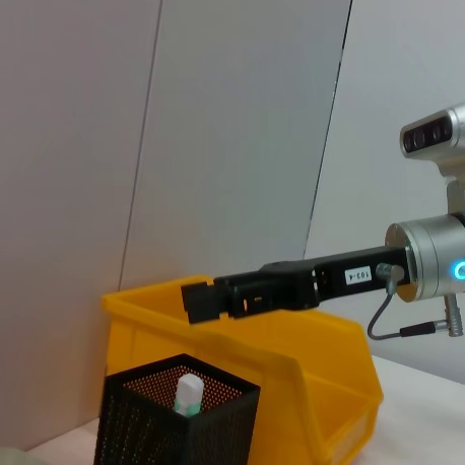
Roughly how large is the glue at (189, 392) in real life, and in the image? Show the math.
Real size ~ 2.6 cm
Edges: (186, 416), (192, 373)
Size in pixels = sqrt((192 - 186)**2 + (416 - 373)**2) = 43 px
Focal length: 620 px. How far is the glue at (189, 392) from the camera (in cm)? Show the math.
Depth = focal length * real size / size in pixels = 620 * 2.6 / 43 = 37.5 cm
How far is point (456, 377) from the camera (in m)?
0.86
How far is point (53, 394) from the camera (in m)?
0.51
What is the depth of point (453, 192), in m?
0.46
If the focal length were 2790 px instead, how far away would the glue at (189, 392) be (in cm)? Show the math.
Depth = focal length * real size / size in pixels = 2790 * 2.6 / 43 = 168.7 cm
